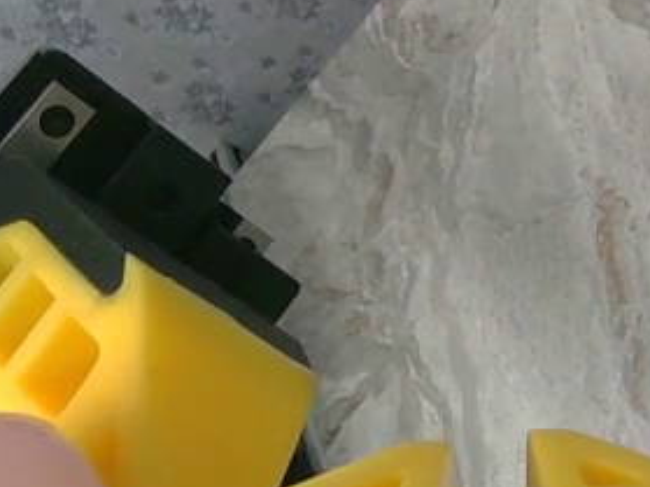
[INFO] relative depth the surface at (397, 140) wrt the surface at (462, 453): 0.15 m.
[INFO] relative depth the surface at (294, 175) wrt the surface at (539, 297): 0.23 m.
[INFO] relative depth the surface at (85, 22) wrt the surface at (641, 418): 0.33 m.
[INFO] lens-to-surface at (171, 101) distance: 0.77 m.
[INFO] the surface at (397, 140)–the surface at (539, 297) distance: 0.19 m.
